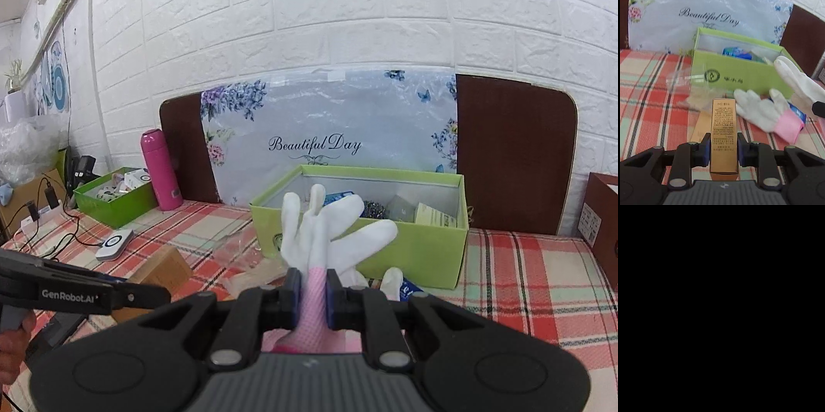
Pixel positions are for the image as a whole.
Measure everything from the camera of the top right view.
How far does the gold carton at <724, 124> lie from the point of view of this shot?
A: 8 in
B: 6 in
B: 6 in
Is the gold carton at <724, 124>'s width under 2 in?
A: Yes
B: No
A: Yes
